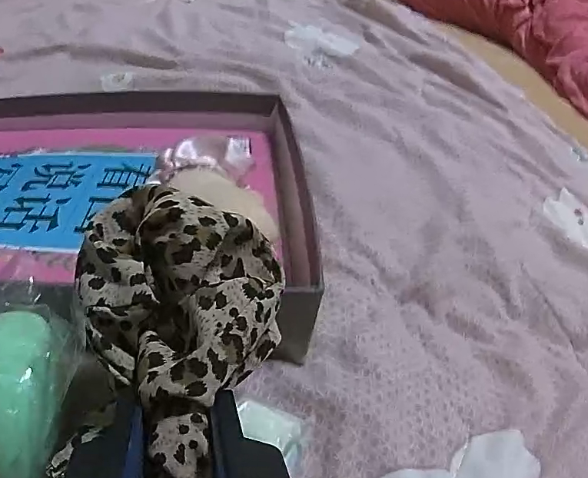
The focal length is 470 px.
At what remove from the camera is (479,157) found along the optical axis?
376mm

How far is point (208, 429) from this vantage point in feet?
0.316

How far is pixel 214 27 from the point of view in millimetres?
568

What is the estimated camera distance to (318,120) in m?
0.374

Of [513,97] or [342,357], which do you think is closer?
[342,357]

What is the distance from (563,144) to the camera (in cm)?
45.8

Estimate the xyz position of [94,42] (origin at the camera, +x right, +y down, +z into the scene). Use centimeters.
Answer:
(-22.0, -23.7, 48.9)

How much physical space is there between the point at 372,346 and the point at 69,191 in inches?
7.78

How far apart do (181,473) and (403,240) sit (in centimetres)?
20.8

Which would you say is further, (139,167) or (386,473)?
(139,167)

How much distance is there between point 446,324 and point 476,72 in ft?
1.456

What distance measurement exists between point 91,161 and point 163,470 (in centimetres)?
26.0

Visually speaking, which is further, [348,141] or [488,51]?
[488,51]

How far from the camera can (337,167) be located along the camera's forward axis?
1.059 feet

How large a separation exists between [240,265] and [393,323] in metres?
0.114

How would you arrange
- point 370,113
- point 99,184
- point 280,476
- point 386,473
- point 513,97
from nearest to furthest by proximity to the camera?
point 280,476 < point 386,473 < point 99,184 < point 370,113 < point 513,97

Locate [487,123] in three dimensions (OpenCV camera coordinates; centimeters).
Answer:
(19.9, -11.6, 44.1)

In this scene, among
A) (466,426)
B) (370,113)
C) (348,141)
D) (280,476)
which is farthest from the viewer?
(370,113)

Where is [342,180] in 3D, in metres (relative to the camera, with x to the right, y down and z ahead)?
(0.032, -0.038, 0.309)

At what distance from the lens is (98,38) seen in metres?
0.500

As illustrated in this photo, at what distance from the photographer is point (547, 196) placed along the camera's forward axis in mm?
349

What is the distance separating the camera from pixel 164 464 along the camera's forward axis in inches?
3.45

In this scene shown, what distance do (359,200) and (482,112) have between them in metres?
0.259
